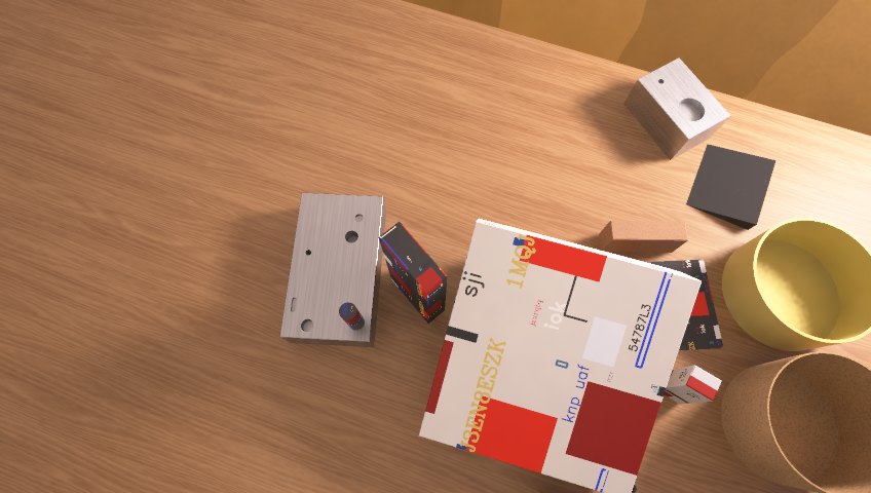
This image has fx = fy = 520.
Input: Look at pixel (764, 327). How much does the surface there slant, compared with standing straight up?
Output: 1°
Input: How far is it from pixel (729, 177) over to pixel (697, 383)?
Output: 234 millimeters
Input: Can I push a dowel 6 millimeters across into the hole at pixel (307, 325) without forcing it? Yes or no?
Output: yes
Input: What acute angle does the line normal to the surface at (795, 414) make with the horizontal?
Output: 90°
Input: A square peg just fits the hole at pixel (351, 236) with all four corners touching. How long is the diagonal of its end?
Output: 12 millimeters
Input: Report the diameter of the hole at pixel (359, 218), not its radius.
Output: 8 millimeters
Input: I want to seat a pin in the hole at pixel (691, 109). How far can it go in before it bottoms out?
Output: 8 millimeters
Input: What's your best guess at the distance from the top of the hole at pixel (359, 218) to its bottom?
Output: 4 millimeters
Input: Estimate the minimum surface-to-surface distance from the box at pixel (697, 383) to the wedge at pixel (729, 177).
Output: 169 millimeters
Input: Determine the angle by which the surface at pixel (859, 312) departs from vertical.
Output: 0°
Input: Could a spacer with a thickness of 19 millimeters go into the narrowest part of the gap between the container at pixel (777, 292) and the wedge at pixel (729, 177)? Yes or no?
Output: no
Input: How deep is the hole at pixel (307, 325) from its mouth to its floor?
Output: 9 millimeters
